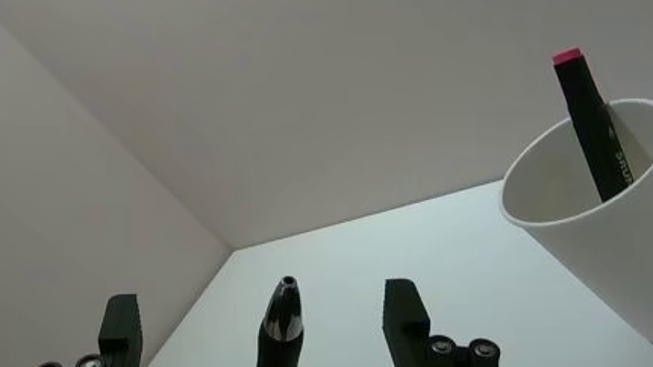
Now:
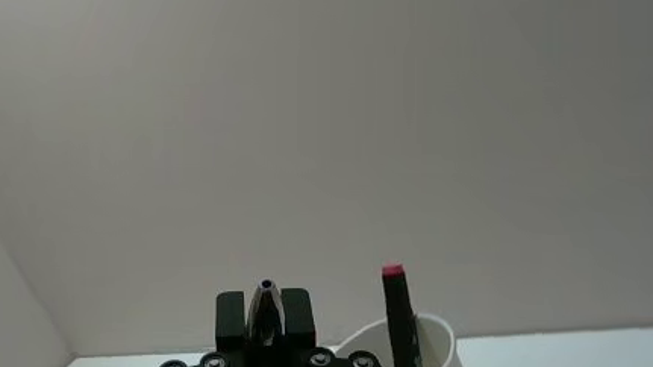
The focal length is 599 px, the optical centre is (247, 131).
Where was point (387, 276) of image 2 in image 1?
[559, 65]
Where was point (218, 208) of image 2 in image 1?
[339, 62]
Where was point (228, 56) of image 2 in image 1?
out of view
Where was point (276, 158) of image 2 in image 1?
out of view
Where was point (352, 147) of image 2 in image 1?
out of view
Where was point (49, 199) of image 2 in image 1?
[166, 102]
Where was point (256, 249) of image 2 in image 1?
[390, 96]
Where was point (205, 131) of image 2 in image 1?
out of view
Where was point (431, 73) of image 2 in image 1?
out of view
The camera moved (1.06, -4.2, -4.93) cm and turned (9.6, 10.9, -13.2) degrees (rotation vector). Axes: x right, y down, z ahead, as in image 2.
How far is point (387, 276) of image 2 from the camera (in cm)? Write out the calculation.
In image 1: (559, 65)
Lens distortion: small
With the camera's turn undone = (559, 65) rotated by (-9.6, -10.9, 13.2) degrees = (423, 222)
Disparity in y = 222 - 276 = -54 px
Pixels from centre = 222 - 131 = 91 px
Depth = (focal length * move down - pixels from centre * move ahead) / disparity = (599 * (-4.2) - 91 * (-4.93)) / (-54) = (-2515.8 - (-448.63)) / (-54) = -2067.17 / (-54) = 38.3 cm
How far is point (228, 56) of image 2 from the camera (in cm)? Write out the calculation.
In image 1: out of view, so can't triangulate
Depth ~ 53.0 cm
